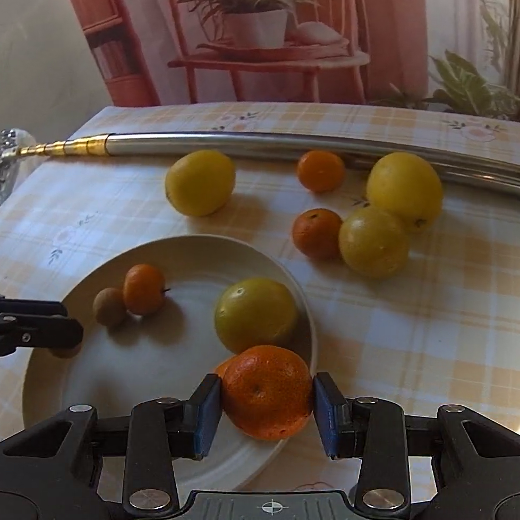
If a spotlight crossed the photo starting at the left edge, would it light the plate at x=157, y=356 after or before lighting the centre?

before

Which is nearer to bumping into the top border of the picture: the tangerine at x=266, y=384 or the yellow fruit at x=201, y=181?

the yellow fruit

